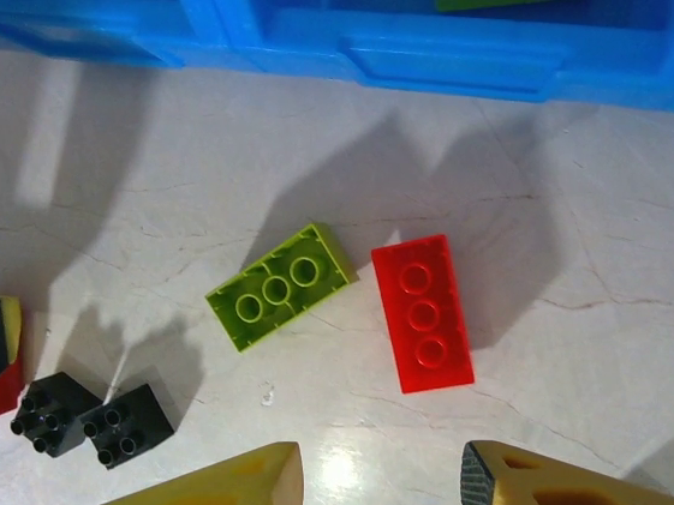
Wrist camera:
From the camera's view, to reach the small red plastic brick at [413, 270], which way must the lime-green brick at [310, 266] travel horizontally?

right

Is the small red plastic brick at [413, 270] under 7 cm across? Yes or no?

Yes

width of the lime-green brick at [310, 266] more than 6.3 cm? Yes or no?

No

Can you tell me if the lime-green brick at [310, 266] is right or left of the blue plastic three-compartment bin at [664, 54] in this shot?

left

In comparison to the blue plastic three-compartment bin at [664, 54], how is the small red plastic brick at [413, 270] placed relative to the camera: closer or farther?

farther

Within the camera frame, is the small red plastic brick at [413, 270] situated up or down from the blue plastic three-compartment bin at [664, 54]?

down

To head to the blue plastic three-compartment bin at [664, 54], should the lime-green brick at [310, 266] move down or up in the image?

up

